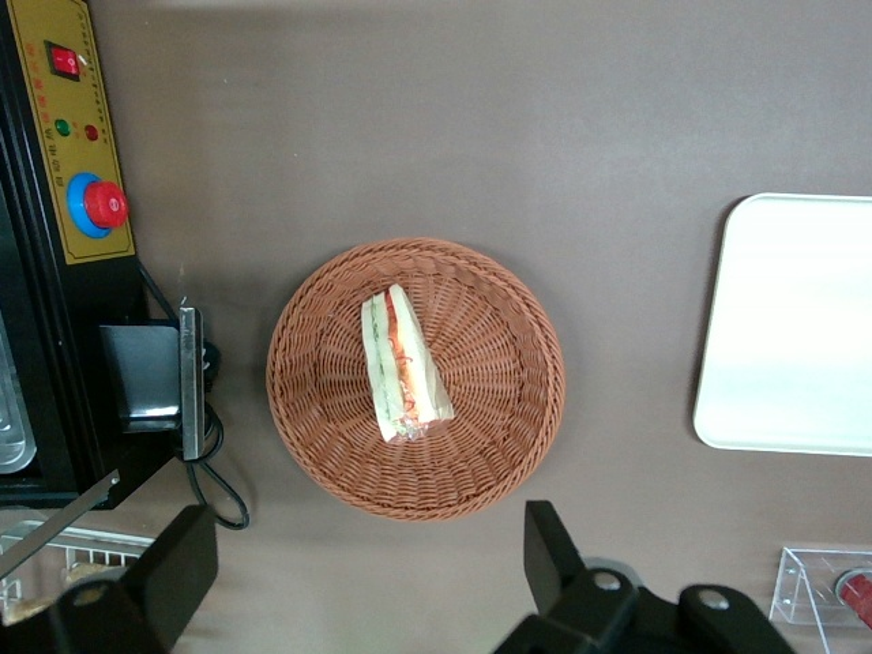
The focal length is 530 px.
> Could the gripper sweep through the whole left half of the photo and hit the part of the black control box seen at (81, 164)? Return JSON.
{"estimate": "yes"}
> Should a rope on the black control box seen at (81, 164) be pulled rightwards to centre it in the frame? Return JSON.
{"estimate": "yes"}
